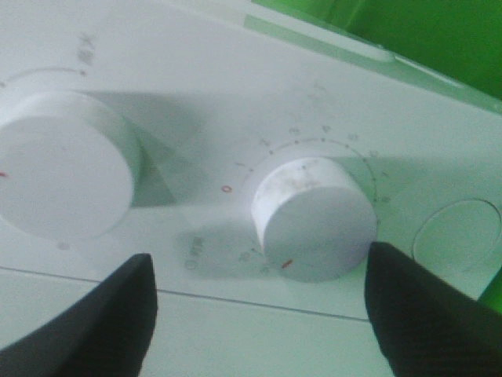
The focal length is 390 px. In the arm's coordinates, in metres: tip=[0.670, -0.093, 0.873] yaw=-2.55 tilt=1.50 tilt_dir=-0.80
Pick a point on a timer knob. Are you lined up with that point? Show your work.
Timer knob: pixel (314, 220)
Spot straight below the gripper: (251, 275)
Gap right in the image ≈ 0.025 m
Gap up in the image ≈ 0.003 m
Image right, in the arm's axes = (cos(yaw), sin(yaw)) = (cos(-2.55), sin(-2.55)) = (-0.830, -0.558)
Image up, in the arm's axes = (-sin(yaw), cos(yaw)) = (0.558, -0.830)
Move = gap right · image right + gap up · image up = 0.025 · (-0.830, -0.558) + 0.003 · (0.558, -0.830) = (-0.019, -0.016) m
New position = tip + move = (0.670, -0.093) + (-0.019, -0.016) = (0.651, -0.109) m
Length of the move = √((-0.019)² + (-0.016)²) = 0.025 m
Lined up (within 0.02 m)? 0.025 ≥ 0.02, so no
